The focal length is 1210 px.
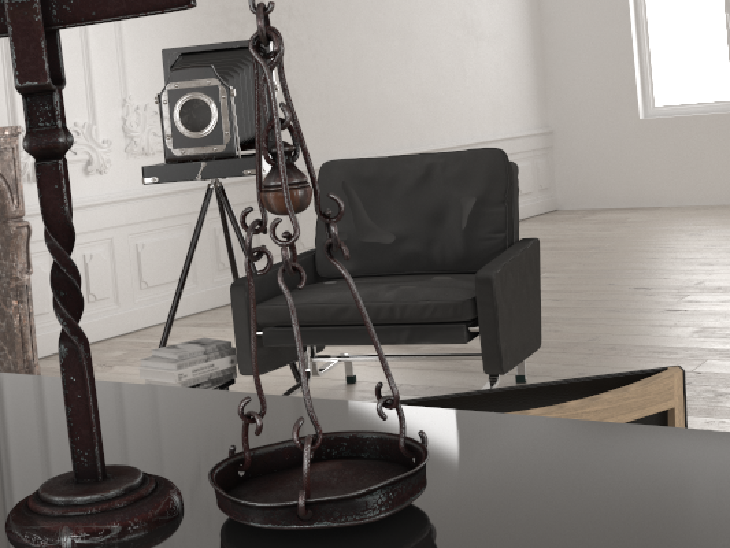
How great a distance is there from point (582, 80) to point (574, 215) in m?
1.37

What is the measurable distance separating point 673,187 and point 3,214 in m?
7.43

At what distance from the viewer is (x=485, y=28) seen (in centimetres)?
1087

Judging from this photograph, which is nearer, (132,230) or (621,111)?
(132,230)

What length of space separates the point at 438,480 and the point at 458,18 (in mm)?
9806

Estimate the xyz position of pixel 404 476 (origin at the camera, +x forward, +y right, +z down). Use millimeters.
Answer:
(846, 26, 135)

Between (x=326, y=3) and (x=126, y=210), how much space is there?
2.65m

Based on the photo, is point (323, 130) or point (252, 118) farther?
point (323, 130)

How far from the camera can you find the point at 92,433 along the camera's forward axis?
2.96ft

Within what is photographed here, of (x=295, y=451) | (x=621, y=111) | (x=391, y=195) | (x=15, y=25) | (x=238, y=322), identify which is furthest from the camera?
(x=621, y=111)

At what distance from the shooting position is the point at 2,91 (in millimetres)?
6152

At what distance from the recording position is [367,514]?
0.83 m

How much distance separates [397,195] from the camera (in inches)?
196

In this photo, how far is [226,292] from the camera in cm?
772

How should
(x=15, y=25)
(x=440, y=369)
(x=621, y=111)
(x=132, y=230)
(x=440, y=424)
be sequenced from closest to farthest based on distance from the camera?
1. (x=15, y=25)
2. (x=440, y=424)
3. (x=440, y=369)
4. (x=132, y=230)
5. (x=621, y=111)

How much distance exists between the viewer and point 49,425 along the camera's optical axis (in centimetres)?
120

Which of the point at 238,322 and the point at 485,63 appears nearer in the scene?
the point at 238,322

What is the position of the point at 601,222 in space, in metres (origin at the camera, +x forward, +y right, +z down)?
(10.64, 2.02, -0.45)

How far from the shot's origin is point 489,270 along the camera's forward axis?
4.16 m

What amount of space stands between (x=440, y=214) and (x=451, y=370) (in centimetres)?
82

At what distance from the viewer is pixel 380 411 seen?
91 centimetres

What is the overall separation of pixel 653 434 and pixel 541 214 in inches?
428

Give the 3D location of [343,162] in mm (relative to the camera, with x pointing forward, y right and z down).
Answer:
(5091, -91, -469)
